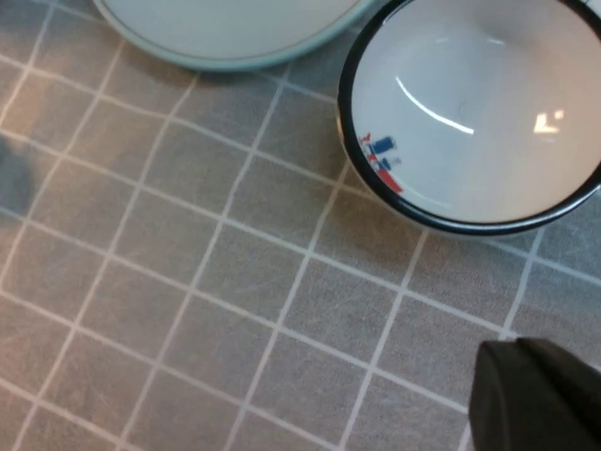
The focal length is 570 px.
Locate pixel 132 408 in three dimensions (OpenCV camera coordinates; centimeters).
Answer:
(-8.2, 8.9, 27.8)

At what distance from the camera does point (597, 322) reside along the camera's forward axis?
0.254 meters

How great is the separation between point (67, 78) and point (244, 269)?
5.99 inches

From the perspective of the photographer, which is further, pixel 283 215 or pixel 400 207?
pixel 283 215

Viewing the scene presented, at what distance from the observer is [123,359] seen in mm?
284

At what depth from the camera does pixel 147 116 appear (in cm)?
31.1

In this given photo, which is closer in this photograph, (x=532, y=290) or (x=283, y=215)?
(x=532, y=290)

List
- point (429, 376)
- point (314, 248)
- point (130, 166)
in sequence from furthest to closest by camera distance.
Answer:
point (130, 166), point (314, 248), point (429, 376)

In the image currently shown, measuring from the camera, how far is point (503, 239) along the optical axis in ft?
0.882

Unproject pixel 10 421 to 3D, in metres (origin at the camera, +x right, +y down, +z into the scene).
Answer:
(-0.145, 0.098, 0.286)

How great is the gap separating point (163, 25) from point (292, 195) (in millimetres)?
116

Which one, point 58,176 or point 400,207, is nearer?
point 400,207

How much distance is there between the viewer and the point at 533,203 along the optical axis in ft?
0.730

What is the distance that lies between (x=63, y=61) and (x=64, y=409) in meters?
0.190

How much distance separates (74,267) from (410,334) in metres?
0.175

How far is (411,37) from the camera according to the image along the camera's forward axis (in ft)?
0.834

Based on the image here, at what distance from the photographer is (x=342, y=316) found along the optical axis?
10.72 inches

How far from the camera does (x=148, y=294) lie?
28.9 centimetres

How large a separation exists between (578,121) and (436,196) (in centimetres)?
6.6

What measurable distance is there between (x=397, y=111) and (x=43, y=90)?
0.664 feet

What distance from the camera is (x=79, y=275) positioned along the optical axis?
11.70 inches

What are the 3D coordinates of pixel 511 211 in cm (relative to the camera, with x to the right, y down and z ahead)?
(8.3, -0.6, 22.3)

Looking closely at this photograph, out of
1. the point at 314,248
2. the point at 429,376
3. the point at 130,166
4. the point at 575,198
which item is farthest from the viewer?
the point at 130,166
